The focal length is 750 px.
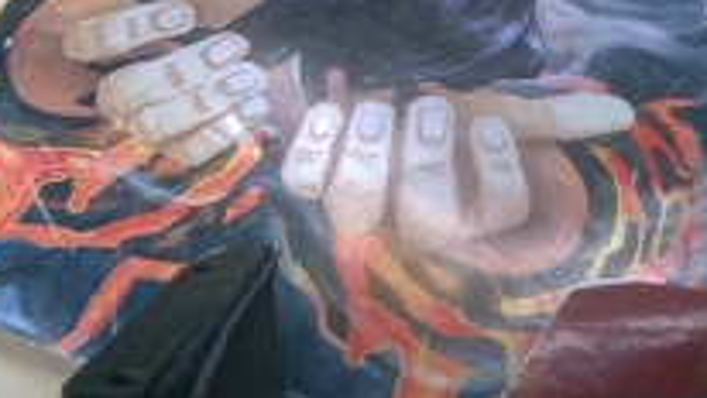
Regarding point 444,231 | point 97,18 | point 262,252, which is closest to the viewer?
point 262,252

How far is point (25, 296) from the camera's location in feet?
0.391

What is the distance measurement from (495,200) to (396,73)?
0.090 feet

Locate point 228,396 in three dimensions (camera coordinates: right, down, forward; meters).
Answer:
(-0.012, 0.020, 0.076)

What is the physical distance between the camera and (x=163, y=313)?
0.076 m

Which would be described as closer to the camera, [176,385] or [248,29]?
[176,385]

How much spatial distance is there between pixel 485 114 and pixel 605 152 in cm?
2.0

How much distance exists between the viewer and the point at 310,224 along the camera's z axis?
11.7cm

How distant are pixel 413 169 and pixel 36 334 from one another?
0.061 meters

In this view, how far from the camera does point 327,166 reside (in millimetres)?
120

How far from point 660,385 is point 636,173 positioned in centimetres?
3.9

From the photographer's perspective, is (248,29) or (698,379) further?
(248,29)

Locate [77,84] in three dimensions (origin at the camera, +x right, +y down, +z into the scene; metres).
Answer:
(-0.045, -0.019, 0.132)

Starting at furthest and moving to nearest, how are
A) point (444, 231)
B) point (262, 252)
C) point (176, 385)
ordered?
point (444, 231)
point (262, 252)
point (176, 385)

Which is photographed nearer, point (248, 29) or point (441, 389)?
point (441, 389)

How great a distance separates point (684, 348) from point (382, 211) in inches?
1.95

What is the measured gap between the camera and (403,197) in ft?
0.381

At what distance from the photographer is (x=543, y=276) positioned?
4.31 inches

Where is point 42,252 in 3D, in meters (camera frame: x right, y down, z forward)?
(-0.047, 0.008, 0.122)

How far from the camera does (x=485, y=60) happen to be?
123 millimetres

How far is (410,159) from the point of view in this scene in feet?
0.387

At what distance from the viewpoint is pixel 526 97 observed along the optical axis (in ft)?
0.391

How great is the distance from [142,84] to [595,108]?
7.5cm
